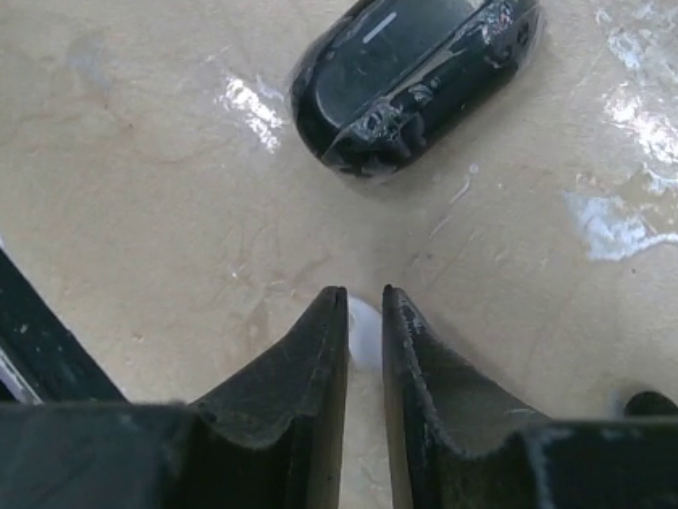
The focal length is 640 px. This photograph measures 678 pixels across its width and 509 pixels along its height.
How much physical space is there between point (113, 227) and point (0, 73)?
67mm

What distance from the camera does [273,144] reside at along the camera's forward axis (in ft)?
0.599

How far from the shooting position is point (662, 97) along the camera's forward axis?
148mm

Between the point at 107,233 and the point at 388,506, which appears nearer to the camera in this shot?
the point at 388,506

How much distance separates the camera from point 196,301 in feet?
0.642

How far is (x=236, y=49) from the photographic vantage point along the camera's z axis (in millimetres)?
184

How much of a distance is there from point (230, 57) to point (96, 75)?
1.86 inches

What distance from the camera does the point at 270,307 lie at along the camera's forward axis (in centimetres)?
18.8

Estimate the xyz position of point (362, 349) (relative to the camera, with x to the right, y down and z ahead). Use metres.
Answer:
(0.007, 0.027, 0.180)

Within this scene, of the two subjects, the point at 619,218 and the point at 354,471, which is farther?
the point at 354,471

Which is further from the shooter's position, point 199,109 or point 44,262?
point 44,262

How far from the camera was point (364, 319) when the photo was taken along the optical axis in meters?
0.178

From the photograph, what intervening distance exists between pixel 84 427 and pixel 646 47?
0.510ft

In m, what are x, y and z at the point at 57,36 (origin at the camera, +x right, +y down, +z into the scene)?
(-0.090, -0.070, 0.204)

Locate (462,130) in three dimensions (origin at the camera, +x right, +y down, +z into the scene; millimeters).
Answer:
(32, -33, 165)

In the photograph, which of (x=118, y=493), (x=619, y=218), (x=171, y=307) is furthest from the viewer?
(x=171, y=307)

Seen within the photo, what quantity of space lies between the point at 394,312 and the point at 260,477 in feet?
0.262

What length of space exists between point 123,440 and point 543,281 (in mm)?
143

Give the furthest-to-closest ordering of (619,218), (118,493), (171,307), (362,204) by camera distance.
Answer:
1. (171,307)
2. (362,204)
3. (619,218)
4. (118,493)

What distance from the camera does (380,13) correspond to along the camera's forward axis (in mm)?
145

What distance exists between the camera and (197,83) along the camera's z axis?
18.9 cm

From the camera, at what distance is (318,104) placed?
151mm

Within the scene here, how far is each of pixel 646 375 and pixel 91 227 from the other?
16.8 cm
